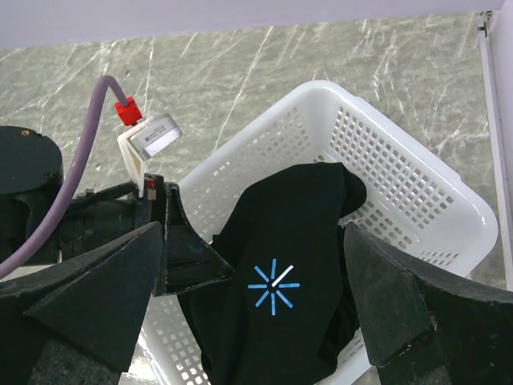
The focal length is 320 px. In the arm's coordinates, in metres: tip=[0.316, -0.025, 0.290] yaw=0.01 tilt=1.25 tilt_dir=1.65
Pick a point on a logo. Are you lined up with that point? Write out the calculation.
Logo: pixel (271, 285)
Where the gripper would land if it went straight down: (297, 271)
Offset right in the picture ≈ -0.026 m
Offset up in the picture ≈ -0.011 m
Picture right, in the arm's axes = (cos(yaw), sin(yaw)) = (cos(0.01), sin(0.01)) = (1.000, 0.010)
Picture up, in the arm's axes = (-sin(yaw), cos(yaw)) = (-0.010, 1.000)
Move = offset right × picture right + offset up × picture up = -0.026 × (1.000, 0.010) + (-0.011) × (-0.010, 1.000) = (-0.026, -0.011) m
New position = tip + move = (0.316, -0.025) + (-0.026, -0.011) = (0.290, -0.036) m
Distance to move = √((-0.026)² + (-0.011)²) = 0.028 m
Lined up (within 0.02 m)? 0.028 ≥ 0.02, so no
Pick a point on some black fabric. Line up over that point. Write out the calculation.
Black fabric: pixel (282, 224)
Where the gripper would land if it went straight down: (297, 271)
Offset right in the picture ≈ -0.015 m
Offset up in the picture ≈ 0.050 m
Picture right, in the arm's axes = (cos(yaw), sin(yaw)) = (cos(0.01), sin(0.01)) = (1.000, 0.010)
Picture up, in the arm's axes = (-sin(yaw), cos(yaw)) = (-0.010, 1.000)
Move = offset right × picture right + offset up × picture up = -0.015 × (1.000, 0.010) + 0.050 × (-0.010, 1.000) = (-0.015, 0.050) m
New position = tip + move = (0.316, -0.025) + (-0.015, 0.050) = (0.301, 0.025) m
Distance to move = √((-0.015)² + 0.050²) = 0.052 m
Lined up before the move (within 0.02 m)? 0.052 ≥ 0.02, so no
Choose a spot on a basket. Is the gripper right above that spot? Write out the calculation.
Basket: pixel (421, 208)
Where the gripper would land if it went straight down: (297, 271)
Offset right in the picture ≈ 0.136 m
Offset up in the picture ≈ 0.075 m
Picture right, in the arm's axes = (cos(yaw), sin(yaw)) = (cos(0.01), sin(0.01)) = (1.000, 0.010)
Picture up, in the arm's axes = (-sin(yaw), cos(yaw)) = (-0.010, 1.000)
Move = offset right × picture right + offset up × picture up = 0.136 × (1.000, 0.010) + 0.075 × (-0.010, 1.000) = (0.135, 0.076) m
New position = tip + move = (0.316, -0.025) + (0.135, 0.076) = (0.451, 0.051) m
Distance to move = √(0.135² + 0.076²) = 0.155 m
Lined up (within 0.02 m)? 0.155 ≥ 0.02, so no
